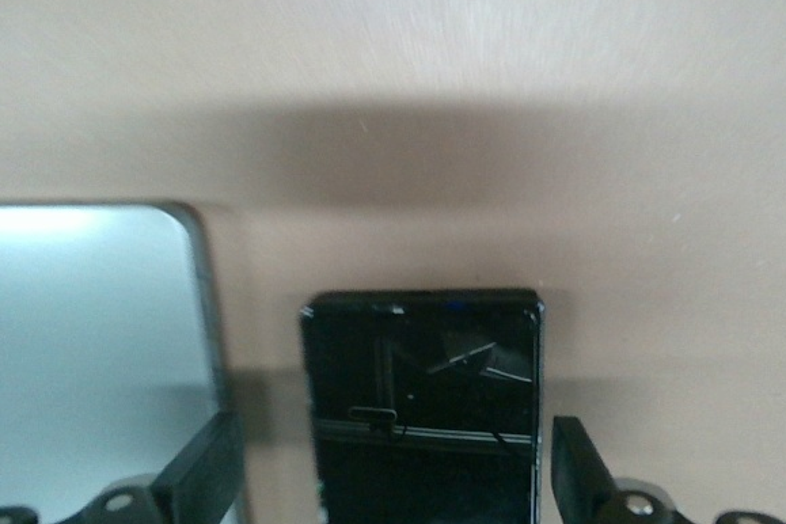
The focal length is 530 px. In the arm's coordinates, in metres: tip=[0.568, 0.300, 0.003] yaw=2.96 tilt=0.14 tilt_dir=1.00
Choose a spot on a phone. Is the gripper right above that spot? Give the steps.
Phone: at (424, 378)
Where the gripper would land: (403, 428)
Gap right in the image ≈ 0.008 m
Gap up in the image ≈ 0.023 m
Image right, in the arm's axes = (cos(yaw), sin(yaw)) = (cos(2.96), sin(2.96)) = (-0.984, 0.181)
Image up, in the arm's axes = (-sin(yaw), cos(yaw)) = (-0.181, -0.984)
Move = gap right × image right + gap up × image up = 0.008 × (-0.984, 0.181) + 0.023 × (-0.181, -0.984) = (-0.012, -0.021) m
Goal = tip + move = (0.568, 0.300) + (-0.012, -0.021) = (0.556, 0.279) m
Length of the move = √((-0.012)² + (-0.021)²) = 0.024 m
Lined up (within 0.02 m)? 0.024 ≥ 0.02, so no
